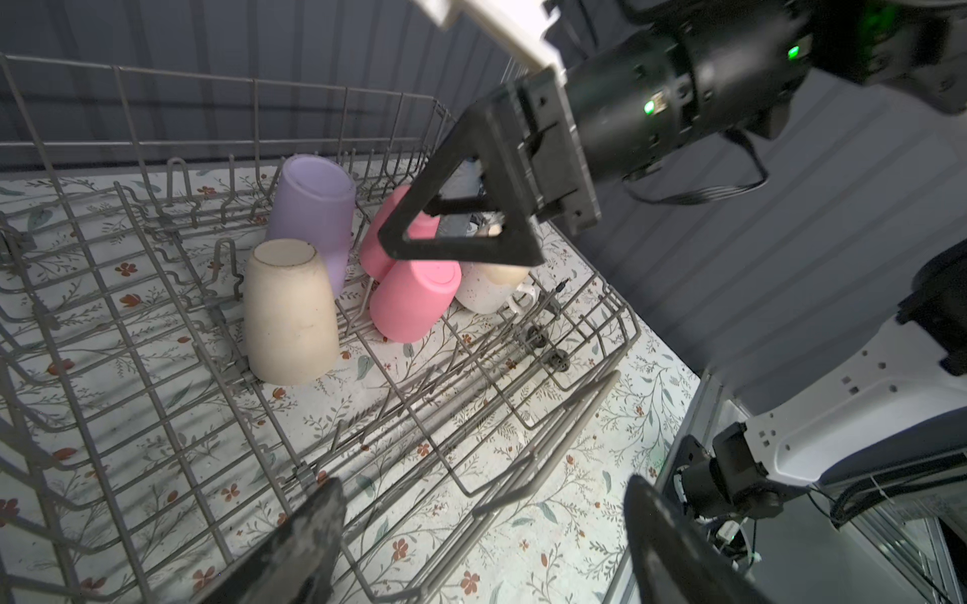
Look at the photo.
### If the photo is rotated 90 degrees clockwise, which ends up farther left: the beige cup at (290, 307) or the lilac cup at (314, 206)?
the beige cup

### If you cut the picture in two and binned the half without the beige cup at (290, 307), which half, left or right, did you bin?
right

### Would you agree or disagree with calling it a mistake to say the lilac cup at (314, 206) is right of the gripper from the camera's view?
agree

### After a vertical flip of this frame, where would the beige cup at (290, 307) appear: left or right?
left

